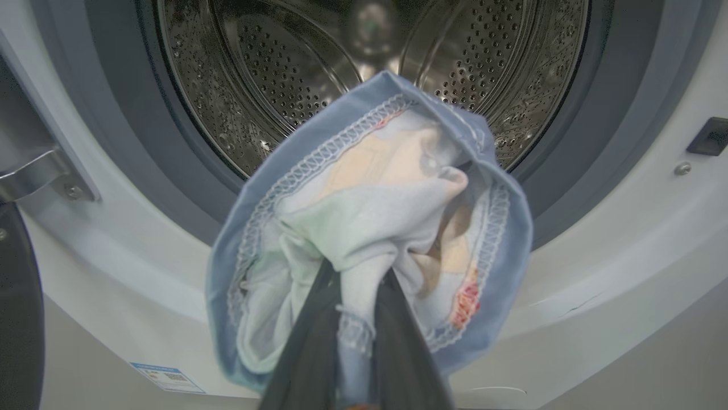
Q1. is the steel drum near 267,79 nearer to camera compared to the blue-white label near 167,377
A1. No

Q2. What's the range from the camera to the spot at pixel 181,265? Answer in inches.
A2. 8.6 in

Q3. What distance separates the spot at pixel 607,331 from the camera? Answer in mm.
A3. 247 mm

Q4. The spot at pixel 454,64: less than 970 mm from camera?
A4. Yes

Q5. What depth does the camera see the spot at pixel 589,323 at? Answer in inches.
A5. 9.4 in

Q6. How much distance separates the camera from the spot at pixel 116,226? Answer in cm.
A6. 19.3 cm

